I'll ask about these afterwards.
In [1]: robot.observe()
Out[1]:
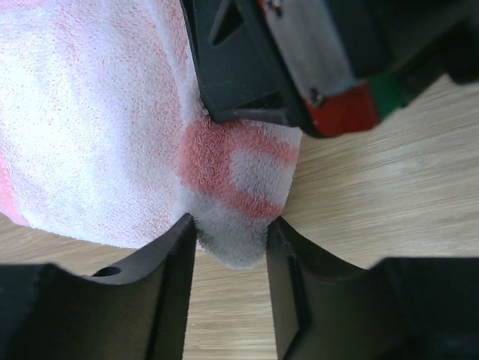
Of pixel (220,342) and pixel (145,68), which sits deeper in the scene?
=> Pixel (220,342).
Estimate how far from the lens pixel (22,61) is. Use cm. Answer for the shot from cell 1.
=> 13.7 cm.
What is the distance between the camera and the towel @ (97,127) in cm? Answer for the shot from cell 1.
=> 13.8 cm.
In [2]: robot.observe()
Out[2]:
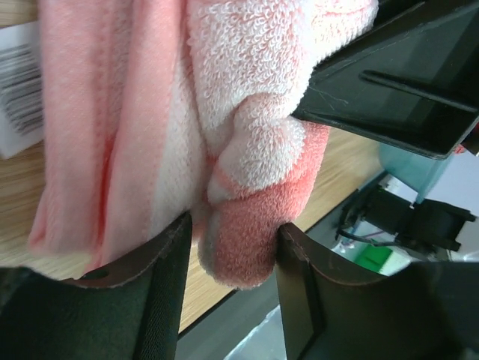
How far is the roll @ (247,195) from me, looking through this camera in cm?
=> 11.3 cm.
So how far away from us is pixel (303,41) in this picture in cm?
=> 9.3 cm.
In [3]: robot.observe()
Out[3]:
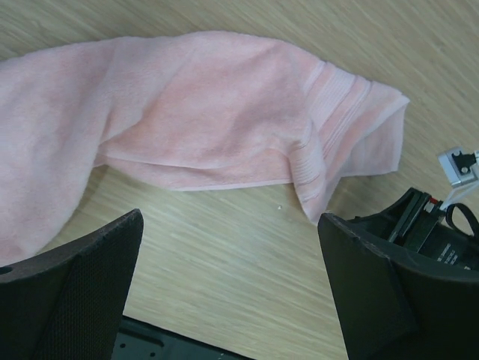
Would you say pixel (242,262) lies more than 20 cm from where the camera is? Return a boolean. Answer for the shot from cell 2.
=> False
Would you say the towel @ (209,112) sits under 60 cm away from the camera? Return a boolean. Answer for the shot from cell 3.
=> True
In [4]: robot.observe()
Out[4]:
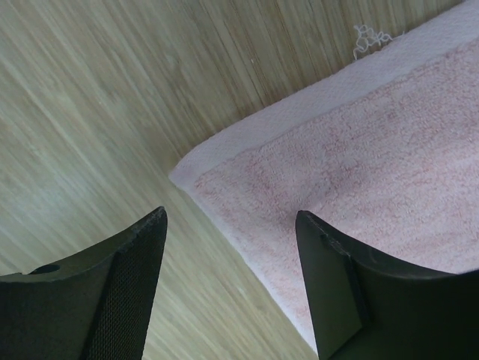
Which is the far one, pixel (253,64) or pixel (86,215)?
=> Pixel (86,215).
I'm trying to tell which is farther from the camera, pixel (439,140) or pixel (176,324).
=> Pixel (176,324).
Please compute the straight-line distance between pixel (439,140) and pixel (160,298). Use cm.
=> 19.4 cm.
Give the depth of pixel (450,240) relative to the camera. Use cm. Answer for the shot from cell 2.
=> 39.3 cm.
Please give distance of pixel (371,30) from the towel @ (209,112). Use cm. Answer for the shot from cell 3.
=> 24.7 cm.
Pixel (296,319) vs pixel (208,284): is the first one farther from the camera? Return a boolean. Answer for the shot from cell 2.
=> False
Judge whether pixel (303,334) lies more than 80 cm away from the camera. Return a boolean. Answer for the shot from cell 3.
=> False
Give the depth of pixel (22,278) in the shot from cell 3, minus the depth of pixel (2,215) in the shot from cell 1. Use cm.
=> -16.2 cm.
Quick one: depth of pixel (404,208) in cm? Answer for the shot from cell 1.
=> 12.8 cm.
